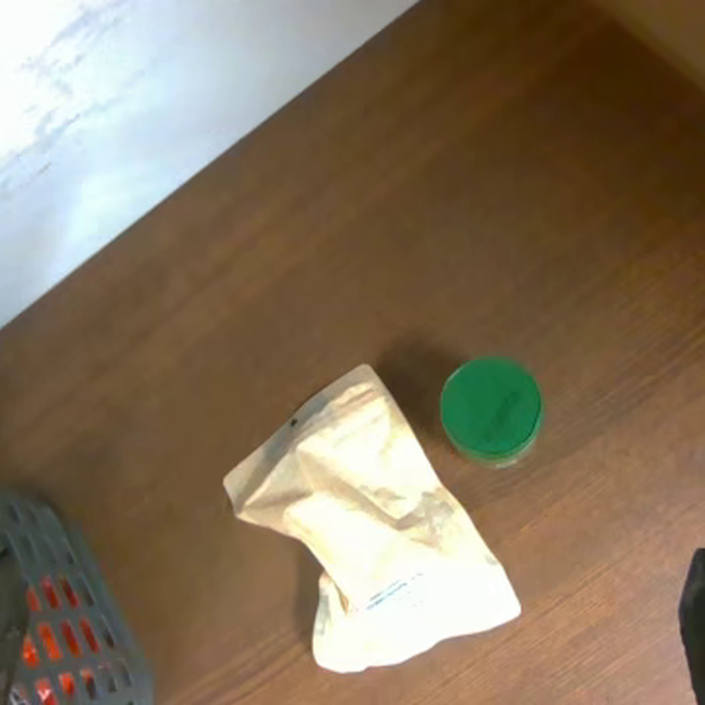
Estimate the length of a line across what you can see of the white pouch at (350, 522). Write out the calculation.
True size ≈ 19.7 cm
Edge pixels: (287, 424), (430, 646)
Size in pixels = √((430 - 287)² + (646 - 424)²) = 264 px
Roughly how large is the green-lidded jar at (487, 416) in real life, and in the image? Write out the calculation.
True size ≈ 6.9 cm
Edge pixels: (474, 459), (507, 359)
Size in pixels = √((507 - 474)² + (459 - 359)²) = 105 px
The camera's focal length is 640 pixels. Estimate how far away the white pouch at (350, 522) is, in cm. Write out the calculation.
Depth = focal length · true size / size in pixels = 640 · 19.7 / 264 = 47.8 cm
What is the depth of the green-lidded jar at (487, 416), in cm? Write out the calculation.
Depth = focal length · true size / size in pixels = 640 · 6.9 / 105 = 42.1 cm
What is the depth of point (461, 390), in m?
0.421
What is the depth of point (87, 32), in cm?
45.2
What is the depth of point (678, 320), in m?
0.483
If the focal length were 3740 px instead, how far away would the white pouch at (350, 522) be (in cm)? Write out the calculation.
Depth = focal length · true size / size in pixels = 3740 · 19.7 / 264 = 279.1 cm
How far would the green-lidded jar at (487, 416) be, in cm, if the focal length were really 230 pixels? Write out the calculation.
Depth = focal length · true size / size in pixels = 230 · 6.9 / 105 = 15.1 cm
